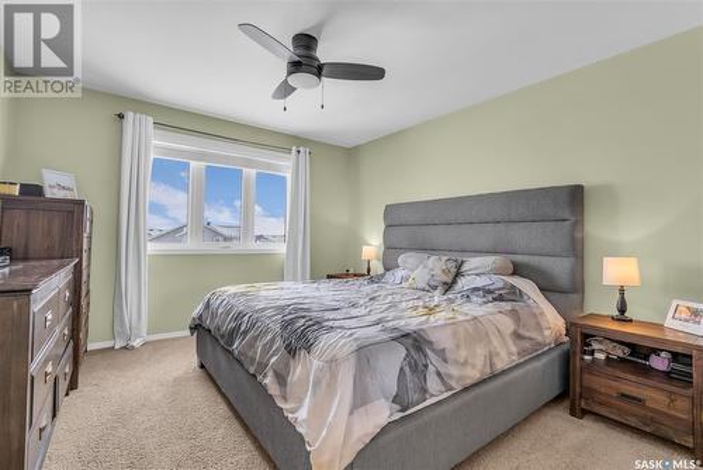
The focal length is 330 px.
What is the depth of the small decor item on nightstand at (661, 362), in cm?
211.5
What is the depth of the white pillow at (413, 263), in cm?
352.5
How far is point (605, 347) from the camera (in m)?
2.35
